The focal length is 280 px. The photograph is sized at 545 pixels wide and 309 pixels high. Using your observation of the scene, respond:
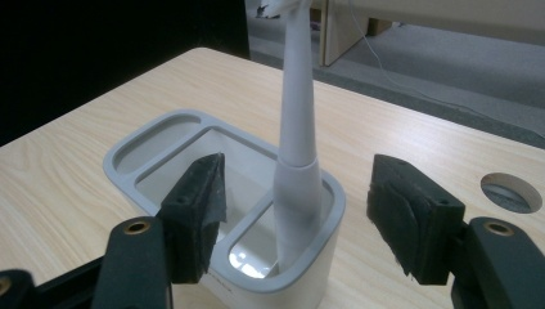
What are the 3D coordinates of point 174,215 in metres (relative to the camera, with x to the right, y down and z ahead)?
(-0.024, 0.015, 0.067)

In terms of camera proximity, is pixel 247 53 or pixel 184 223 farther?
pixel 247 53

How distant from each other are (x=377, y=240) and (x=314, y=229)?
0.134 metres

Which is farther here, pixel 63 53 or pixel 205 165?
pixel 63 53

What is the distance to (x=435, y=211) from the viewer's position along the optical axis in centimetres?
6.7

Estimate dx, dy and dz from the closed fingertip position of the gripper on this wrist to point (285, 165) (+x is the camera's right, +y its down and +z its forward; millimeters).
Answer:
(-3, -2, 1)

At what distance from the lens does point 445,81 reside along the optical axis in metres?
1.590

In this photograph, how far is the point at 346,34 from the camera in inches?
70.11

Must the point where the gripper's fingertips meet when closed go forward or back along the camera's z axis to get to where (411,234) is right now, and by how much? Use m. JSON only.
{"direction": "back", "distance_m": 0.037}

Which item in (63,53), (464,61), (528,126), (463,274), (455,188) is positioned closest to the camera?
(463,274)

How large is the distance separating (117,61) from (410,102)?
1.374 m

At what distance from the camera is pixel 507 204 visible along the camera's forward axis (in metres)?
0.265

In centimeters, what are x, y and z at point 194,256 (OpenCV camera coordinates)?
(-1.9, 2.6, 7.0)

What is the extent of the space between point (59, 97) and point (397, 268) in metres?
0.992

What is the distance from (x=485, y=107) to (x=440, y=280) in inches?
67.53

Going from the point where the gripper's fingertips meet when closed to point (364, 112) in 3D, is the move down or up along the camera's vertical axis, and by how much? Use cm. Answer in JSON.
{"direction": "up", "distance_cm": 6.2}

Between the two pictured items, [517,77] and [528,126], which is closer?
[528,126]

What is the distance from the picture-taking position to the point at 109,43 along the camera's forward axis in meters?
0.907

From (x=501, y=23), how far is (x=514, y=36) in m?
0.079

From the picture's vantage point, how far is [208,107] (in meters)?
0.406

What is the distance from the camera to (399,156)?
0.312 metres

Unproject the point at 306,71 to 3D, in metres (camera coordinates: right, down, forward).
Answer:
(0.011, -0.027, 0.091)

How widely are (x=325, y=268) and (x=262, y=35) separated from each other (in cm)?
221.8

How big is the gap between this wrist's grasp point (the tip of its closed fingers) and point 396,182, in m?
0.040

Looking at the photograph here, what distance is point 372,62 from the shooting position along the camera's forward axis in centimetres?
179.9

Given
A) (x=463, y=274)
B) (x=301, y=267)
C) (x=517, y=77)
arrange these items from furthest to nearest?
(x=517, y=77), (x=301, y=267), (x=463, y=274)

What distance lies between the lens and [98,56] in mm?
888
